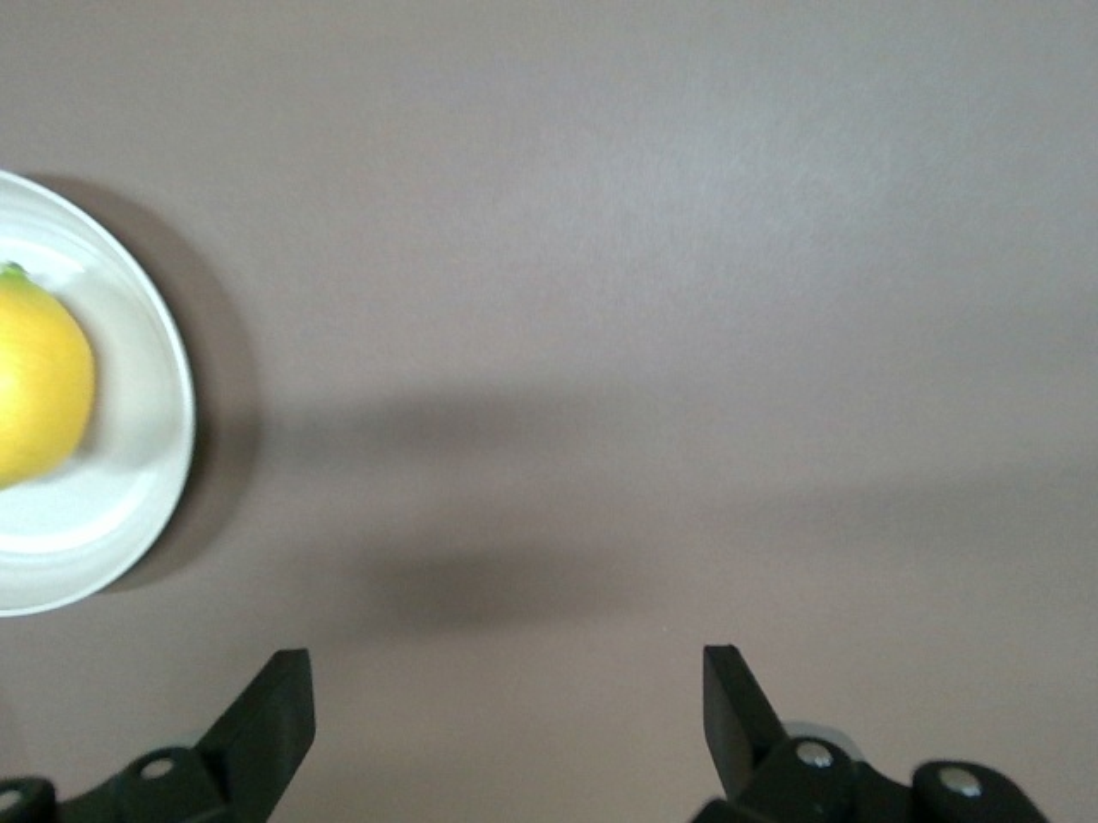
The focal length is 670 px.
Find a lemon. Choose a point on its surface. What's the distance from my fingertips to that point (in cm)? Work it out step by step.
Where the fingertips would meet: pixel (509, 655), depth ≈ 16.4 cm
Lemon: pixel (47, 364), depth ≈ 26.4 cm
Ahead = object depth - fingertip depth = 26.4 - 16.4 = 10.0 cm
Right of the fingertips ≈ -19.2 cm
Down from the fingertips ≈ -8.0 cm
Straight-line distance = √(ahead² + right² + down²) = √(10.0² + (-19.2)² + (-8.0)²) = 23.1 cm
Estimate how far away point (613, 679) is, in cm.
31.9
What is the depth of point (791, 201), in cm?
27.8
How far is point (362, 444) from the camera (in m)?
0.303
